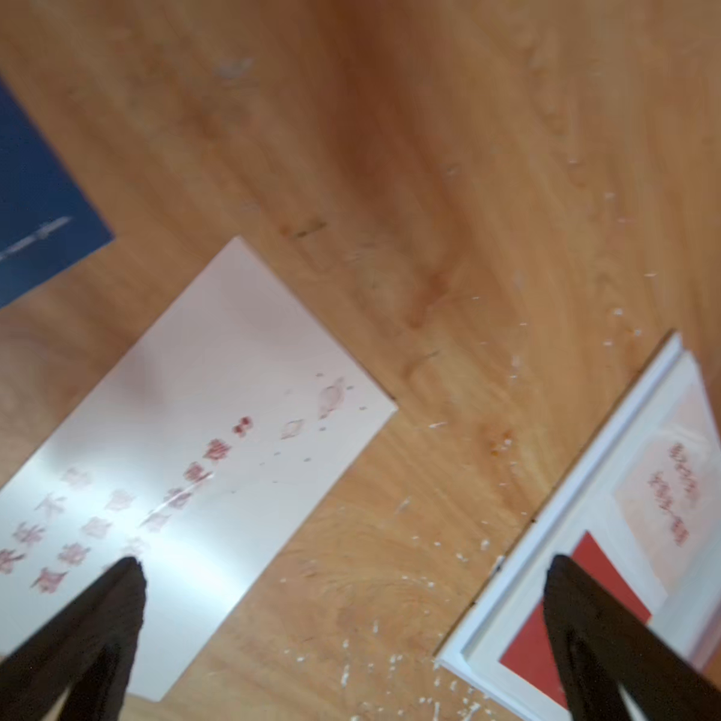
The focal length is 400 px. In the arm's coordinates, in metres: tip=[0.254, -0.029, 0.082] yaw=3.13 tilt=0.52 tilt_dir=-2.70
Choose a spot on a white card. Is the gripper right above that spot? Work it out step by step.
White card: at (186, 469)
Spot straight below the gripper: (261, 452)
Offset right in the image ≈ -0.027 m
Offset up in the image ≈ 0.000 m
Image right, in the arm's axes = (cos(yaw), sin(yaw)) = (cos(3.13), sin(3.13)) = (-1.000, 0.012)
Image up, in the arm's axes = (-sin(yaw), cos(yaw)) = (-0.012, -1.000)
Move = offset right · image right + offset up · image up = -0.027 · (-1.000, 0.012) + 0.000 · (-0.012, -1.000) = (0.027, 0.000) m
Target = tip + move = (0.254, -0.029) + (0.027, 0.000) = (0.281, -0.029) m
Distance to move = √(0.027² + 0.000²) = 0.027 m
Lined up (within 0.02 m)? 0.027 ≥ 0.02, so no
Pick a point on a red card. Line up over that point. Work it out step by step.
Red card: at (526, 659)
Spot straight below the gripper: (261, 452)
Offset right in the image ≈ 0.160 m
Offset up in the image ≈ -0.172 m
Image right, in the arm's axes = (cos(yaw), sin(yaw)) = (cos(3.13), sin(3.13)) = (-1.000, 0.012)
Image up, in the arm's axes = (-sin(yaw), cos(yaw)) = (-0.012, -1.000)
Move = offset right · image right + offset up · image up = 0.160 · (-1.000, 0.012) + (-0.172) · (-0.012, -1.000) = (-0.158, 0.174) m
Target = tip + move = (0.254, -0.029) + (-0.158, 0.174) = (0.096, 0.145) m
Distance to move = √((-0.158)² + 0.174²) = 0.235 m
Lined up before the move (within 0.02 m)? 0.235 ≥ 0.02, so no
